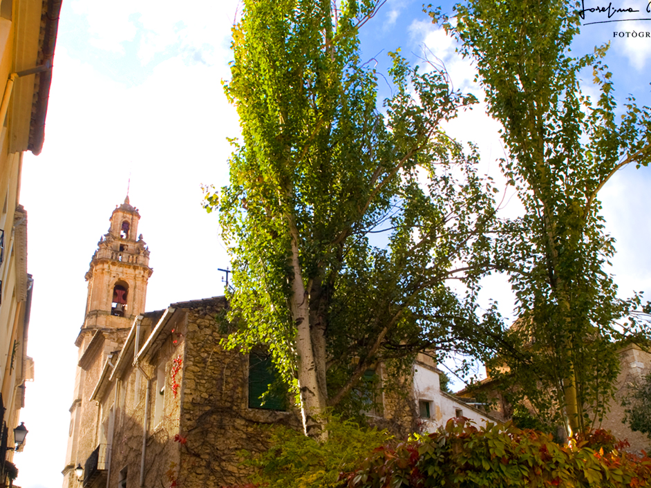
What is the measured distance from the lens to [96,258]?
39.7 metres

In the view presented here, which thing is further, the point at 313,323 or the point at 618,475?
the point at 313,323

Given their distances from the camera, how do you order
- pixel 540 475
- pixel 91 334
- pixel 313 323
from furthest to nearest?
pixel 91 334 > pixel 313 323 > pixel 540 475

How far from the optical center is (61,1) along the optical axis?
294 inches

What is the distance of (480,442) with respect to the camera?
4.53m

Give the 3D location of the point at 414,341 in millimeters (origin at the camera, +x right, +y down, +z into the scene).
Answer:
(1687, 1858, 11148)

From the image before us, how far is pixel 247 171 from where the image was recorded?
1037 cm

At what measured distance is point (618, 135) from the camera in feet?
29.4

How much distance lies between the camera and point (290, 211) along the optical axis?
398 inches

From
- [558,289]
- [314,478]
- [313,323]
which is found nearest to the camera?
[314,478]

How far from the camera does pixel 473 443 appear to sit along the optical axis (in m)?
4.52

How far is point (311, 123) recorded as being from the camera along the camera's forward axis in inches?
416

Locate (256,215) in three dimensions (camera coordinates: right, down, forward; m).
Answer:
(-1.18, -0.49, 10.21)

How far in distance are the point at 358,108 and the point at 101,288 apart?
32.4 metres

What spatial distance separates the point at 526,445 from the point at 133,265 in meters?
38.5

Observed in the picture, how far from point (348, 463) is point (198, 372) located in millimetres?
7584

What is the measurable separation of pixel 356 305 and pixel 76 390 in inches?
1363

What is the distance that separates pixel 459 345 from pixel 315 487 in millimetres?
5416

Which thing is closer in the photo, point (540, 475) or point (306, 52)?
point (540, 475)

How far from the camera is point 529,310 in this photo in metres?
8.76

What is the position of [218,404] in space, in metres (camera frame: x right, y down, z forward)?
(-2.35, 3.50, 12.85)

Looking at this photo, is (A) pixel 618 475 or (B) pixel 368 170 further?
(B) pixel 368 170

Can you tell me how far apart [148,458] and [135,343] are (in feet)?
10.6
